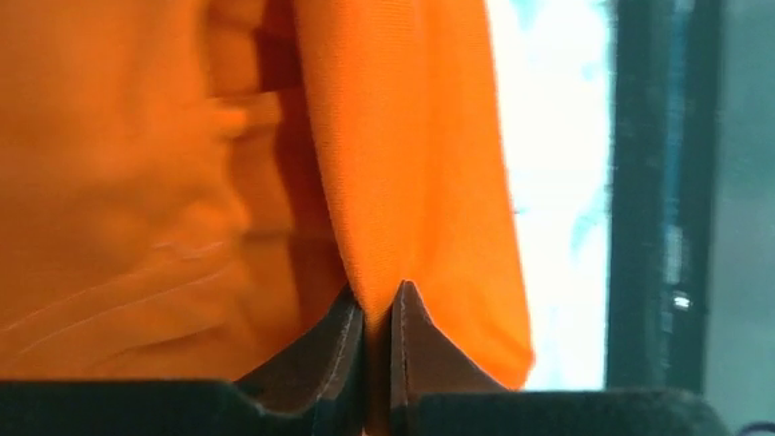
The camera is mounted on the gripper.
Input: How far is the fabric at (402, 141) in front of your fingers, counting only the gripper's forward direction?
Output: 0.018 metres forward.
